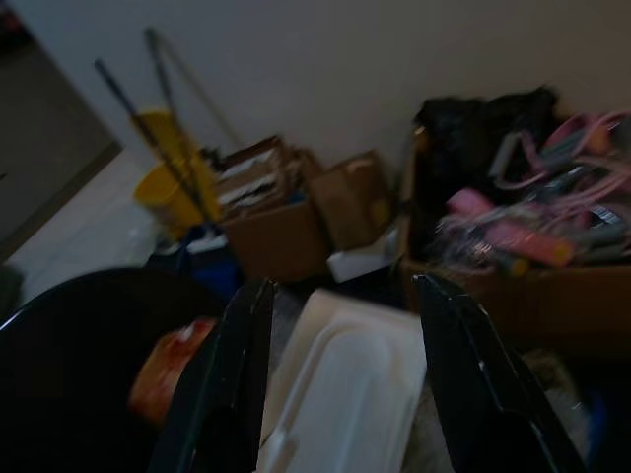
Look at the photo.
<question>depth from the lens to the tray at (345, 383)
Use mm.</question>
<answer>Roughly 365 mm.</answer>
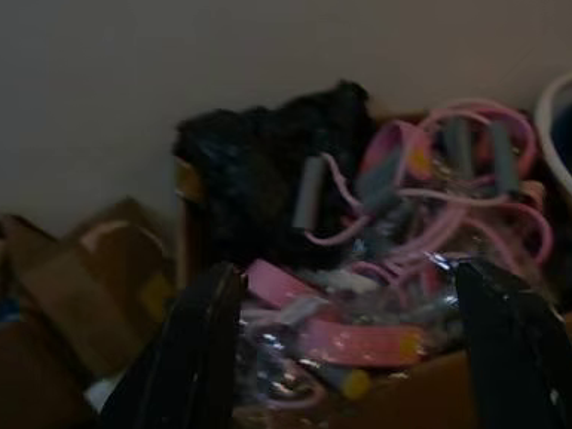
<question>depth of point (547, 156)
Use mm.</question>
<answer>Roughly 743 mm.</answer>
